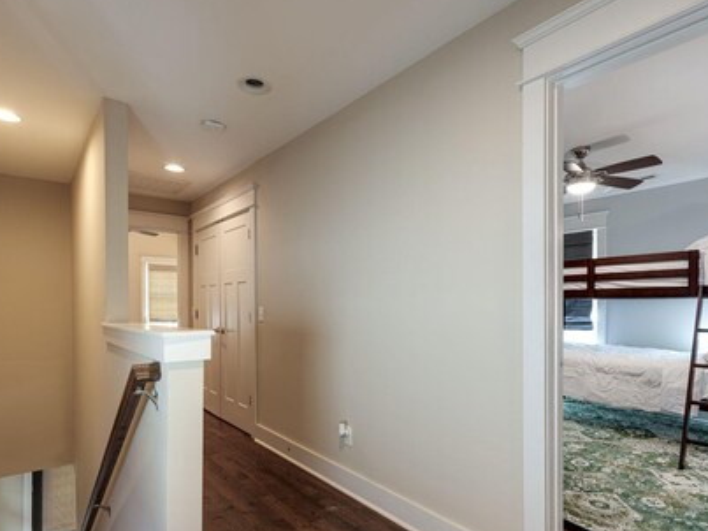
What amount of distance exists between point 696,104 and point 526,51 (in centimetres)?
202

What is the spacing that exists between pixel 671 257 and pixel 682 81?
1.63 metres

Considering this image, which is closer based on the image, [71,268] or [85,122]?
[85,122]

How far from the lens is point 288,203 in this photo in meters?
3.27

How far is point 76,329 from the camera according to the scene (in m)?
4.03

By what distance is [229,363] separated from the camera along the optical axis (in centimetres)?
410

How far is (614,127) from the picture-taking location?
3.27 m

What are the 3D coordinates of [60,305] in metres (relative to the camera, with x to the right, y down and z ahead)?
(-2.90, 0.42, 4.32)

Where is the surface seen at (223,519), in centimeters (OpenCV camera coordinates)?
(-70, 138, 221)

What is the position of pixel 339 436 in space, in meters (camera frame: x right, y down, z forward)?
(-0.08, 1.10, 2.61)

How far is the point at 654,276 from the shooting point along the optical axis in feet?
12.3

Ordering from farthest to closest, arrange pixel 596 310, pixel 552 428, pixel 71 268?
pixel 596 310 → pixel 71 268 → pixel 552 428

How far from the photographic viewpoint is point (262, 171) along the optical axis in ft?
11.9

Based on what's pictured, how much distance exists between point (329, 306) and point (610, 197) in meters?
4.45

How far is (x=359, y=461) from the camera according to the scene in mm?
2451

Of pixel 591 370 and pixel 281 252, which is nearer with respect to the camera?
pixel 281 252

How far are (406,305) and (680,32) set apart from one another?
1.47 m

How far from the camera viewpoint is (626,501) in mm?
2289

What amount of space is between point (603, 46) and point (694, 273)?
9.33ft

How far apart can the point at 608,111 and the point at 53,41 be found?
325 centimetres

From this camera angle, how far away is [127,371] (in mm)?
2111

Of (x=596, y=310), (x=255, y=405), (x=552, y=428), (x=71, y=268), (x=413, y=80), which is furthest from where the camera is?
(x=596, y=310)

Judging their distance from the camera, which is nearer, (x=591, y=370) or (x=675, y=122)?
(x=675, y=122)
